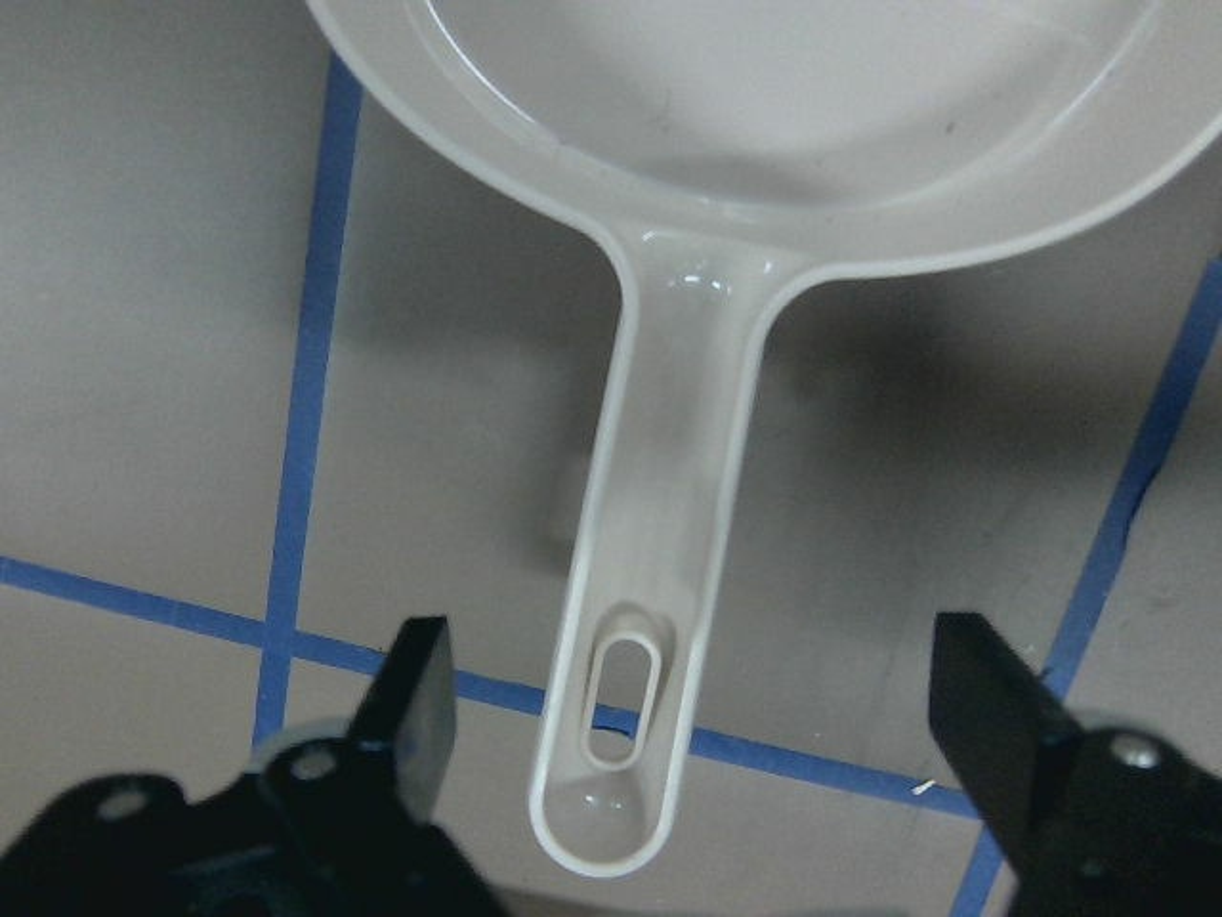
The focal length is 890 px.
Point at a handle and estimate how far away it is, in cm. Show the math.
Location: (701, 300)
Opposite edges: (614, 873), (706, 240)
Span in pixels = sqrt((706 - 614)^2 + (873 - 240)^2) = 640 px
True span: about 15.5 cm
Distance from the camera = focal length * true span / span in pixels = 890 * 15.5 / 640 = 21.6 cm
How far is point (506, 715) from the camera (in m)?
0.292
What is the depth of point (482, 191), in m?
0.251
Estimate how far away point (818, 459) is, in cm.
26.8
